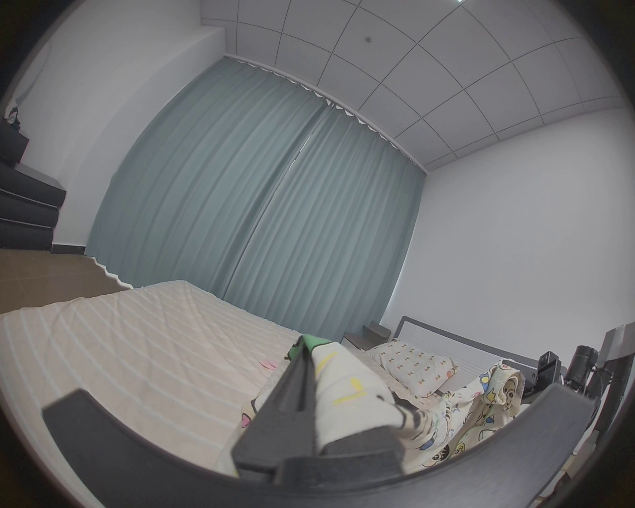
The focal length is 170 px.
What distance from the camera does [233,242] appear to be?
4.601 feet

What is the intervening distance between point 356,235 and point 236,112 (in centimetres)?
184.8

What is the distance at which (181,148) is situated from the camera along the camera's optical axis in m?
1.230

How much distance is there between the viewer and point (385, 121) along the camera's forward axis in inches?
68.37

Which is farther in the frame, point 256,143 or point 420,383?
point 256,143

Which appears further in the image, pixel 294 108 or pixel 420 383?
pixel 294 108

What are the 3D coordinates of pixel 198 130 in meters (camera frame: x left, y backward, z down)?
(1.180, -1.271, -1.227)

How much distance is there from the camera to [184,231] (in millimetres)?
1278

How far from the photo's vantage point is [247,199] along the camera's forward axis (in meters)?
1.442

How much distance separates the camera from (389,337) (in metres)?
1.625

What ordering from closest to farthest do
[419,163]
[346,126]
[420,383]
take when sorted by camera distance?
[420,383]
[346,126]
[419,163]

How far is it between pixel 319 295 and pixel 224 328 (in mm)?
1002

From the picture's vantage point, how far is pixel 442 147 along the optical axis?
1.645 metres

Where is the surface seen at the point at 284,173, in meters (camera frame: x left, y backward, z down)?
(0.302, -1.550, -0.768)

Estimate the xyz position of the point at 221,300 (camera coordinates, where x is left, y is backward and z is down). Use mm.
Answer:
(712, -1169, 357)

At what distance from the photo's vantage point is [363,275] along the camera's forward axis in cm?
181.4

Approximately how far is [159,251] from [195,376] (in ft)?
4.501

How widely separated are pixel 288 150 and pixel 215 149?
2.377 feet

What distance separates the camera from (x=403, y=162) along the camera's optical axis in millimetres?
2046

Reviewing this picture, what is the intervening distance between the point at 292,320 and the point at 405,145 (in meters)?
2.591

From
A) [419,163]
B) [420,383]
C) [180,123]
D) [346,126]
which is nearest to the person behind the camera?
[420,383]

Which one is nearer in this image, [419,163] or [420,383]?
[420,383]

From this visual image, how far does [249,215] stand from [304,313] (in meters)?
1.041
